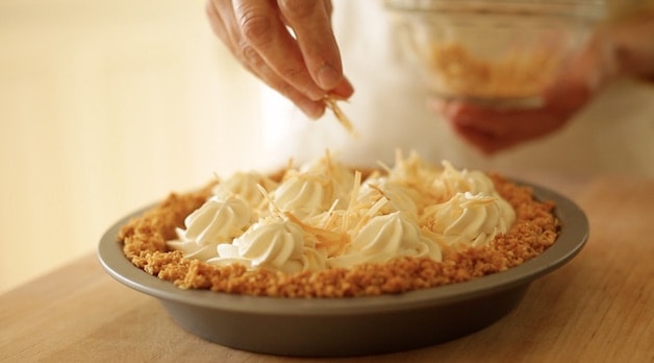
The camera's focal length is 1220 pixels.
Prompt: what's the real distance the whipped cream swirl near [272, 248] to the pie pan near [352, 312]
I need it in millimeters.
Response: Approx. 70 millimeters

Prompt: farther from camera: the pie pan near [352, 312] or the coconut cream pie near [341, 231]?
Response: The coconut cream pie

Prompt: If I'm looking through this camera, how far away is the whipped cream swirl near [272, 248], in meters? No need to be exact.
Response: Approx. 0.62 meters

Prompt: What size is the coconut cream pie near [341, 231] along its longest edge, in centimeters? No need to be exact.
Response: Approx. 24 centimeters

